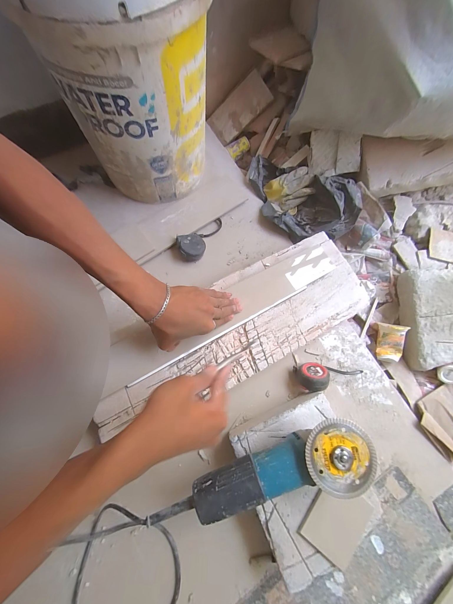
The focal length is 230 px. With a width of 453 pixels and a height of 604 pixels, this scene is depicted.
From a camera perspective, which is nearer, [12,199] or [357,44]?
[12,199]

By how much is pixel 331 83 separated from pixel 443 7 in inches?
7.85

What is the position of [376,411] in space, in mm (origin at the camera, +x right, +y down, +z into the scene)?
(321, 235, 495)

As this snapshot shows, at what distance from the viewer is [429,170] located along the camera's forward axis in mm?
582

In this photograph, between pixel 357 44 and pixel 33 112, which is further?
pixel 33 112

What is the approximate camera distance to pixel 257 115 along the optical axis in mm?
724

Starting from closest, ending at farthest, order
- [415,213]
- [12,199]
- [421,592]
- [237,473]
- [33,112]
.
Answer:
[12,199]
[237,473]
[421,592]
[33,112]
[415,213]

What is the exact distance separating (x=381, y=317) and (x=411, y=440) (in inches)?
11.45

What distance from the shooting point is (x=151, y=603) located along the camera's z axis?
390 millimetres

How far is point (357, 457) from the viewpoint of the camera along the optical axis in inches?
12.93

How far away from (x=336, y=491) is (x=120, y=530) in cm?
38.8

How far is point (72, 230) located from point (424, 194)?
883 mm

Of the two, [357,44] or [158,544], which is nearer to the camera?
[158,544]

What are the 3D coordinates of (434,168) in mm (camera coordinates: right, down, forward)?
(521, -335, 580)

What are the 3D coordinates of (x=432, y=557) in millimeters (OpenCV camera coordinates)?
(370, 458, 415)

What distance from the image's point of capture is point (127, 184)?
22.08 inches

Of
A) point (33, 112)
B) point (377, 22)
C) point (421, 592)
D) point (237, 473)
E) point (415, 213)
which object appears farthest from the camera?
point (415, 213)

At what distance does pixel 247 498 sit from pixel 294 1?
1038 mm

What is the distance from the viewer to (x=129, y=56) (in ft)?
1.052

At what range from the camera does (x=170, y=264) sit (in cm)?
57.5

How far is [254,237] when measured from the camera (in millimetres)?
612

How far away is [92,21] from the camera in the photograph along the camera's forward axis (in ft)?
0.917

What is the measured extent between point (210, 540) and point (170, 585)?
87 mm
